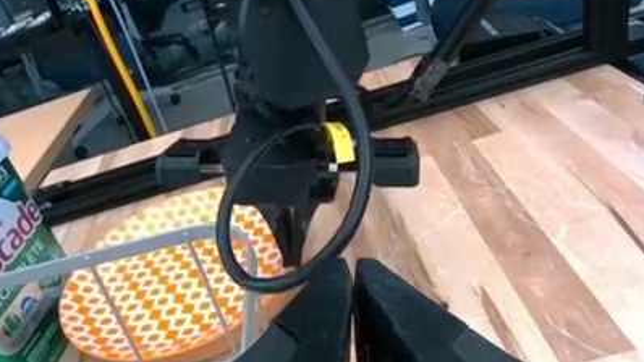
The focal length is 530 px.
Prompt: If you stretched a string from point <384, 149> straight to point <382, 36>, how long would it be (millimeters)? Answer in a sentence.
Response: The segment joining point <384, 149> and point <382, 36> has a length of 2881 mm.

Prompt: Judging from the image, how far is point <60, 75> from point <546, 280> (millimeters)? Answer in a sentence.
Response: The vector from point <60, 75> to point <546, 280> has a length of 2706 mm.

Prompt: Work out how far point <534, 202> is from the camera's viewpoint. Report lengths in millimeters. Answer in a sentence.
Response: The camera sees point <534, 202> at a depth of 454 mm.

Prompt: Depth-wise, point <316, 96> or point <156, 345>: which comes first? Answer in a sentence.
Response: In the depth comparison of point <316, 96> and point <156, 345>, the closer one is point <316, 96>.

Prompt: Roughly how far is point <156, 345> from point <534, 202> in the actual scene (millimeters)? Answer in a sentence.
Response: The direct distance between point <156, 345> and point <534, 202> works out to 326 mm.

Prompt: Say the depth of point <384, 149>. Report lengths in millimeters. Answer in a sentence.
Response: Point <384, 149> appears at a camera distance of 341 mm.

Prompt: Where along the depth axis is point <60, 75>, counting from the camera (millimeters)? Answer in a sentence.
Response: Relative to the camera, point <60, 75> sits at a depth of 2566 mm.

